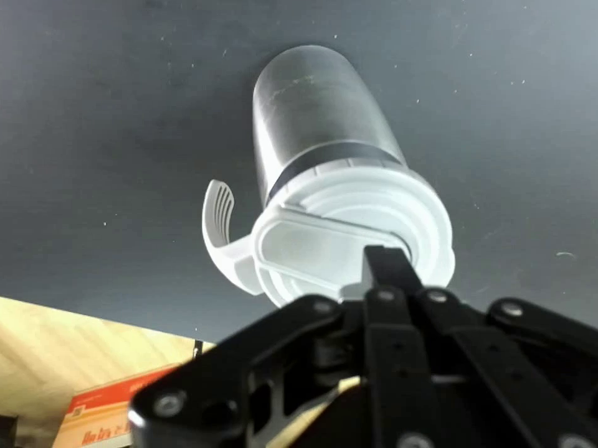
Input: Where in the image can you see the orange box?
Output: (102, 407)
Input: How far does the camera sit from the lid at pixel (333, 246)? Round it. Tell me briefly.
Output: About 20 cm from the camera.
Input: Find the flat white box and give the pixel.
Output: The camera can't see the flat white box from here.
